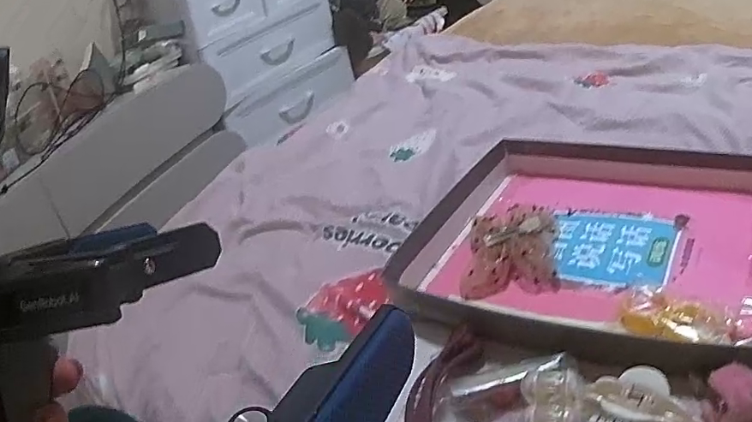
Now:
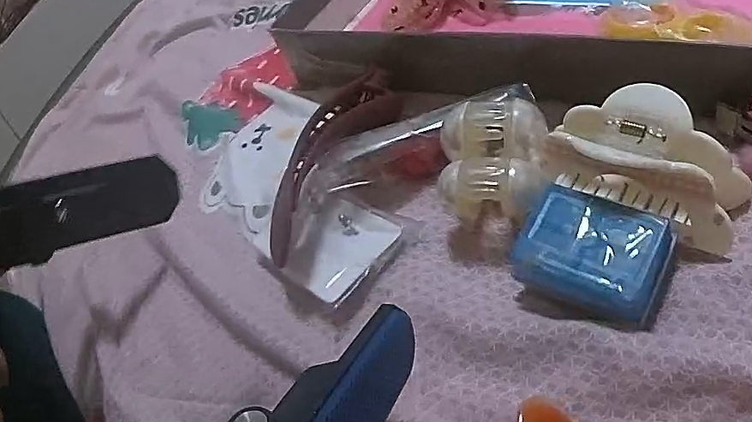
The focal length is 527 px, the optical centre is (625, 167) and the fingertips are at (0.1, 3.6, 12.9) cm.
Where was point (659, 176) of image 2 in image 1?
out of view
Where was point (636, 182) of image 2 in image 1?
out of view
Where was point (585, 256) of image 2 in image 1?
out of view
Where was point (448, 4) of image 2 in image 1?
[510, 273]
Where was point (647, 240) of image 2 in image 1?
out of view
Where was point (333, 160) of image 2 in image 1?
[446, 392]
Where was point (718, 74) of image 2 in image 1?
[690, 355]
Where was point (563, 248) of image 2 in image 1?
out of view
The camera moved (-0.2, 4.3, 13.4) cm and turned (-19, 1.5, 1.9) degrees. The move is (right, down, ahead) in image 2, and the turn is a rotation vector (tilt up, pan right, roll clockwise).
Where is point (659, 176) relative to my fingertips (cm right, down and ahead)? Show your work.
Match in image 1: out of view, so can't triangulate
Depth by eye ≈ 15.7 cm
Right of the camera = (x − centre x) × depth ÷ focal length = (659 − 625) × 15.7 ÷ 527 = 1.0 cm
Down from the camera = (y − centre y) × depth ÷ focal length = (176 − 167) × 15.7 ÷ 527 = 0.3 cm
From the fingertips = (right, down, depth) − fingertips = (1.0, 0.3, 15.7) − (0.1, 3.6, 12.9) = (0.9, -3.3, 2.8) cm
Between the fingers? no
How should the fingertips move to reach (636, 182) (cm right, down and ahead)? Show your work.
Match in image 1: out of view, so can't triangulate
Depth by eye ≈ 15.9 cm
Right of the camera = (x − centre x) × depth ÷ focal length = (636 − 625) × 15.9 ÷ 527 = 0.3 cm
Down from the camera = (y − centre y) × depth ÷ focal length = (182 − 167) × 15.9 ÷ 527 = 0.5 cm
From the fingertips = (right, down, depth) − fingertips = (0.3, 0.5, 15.9) − (0.1, 3.6, 12.9) = (0.2, -3.1, 3.0) cm
Between the fingers? no
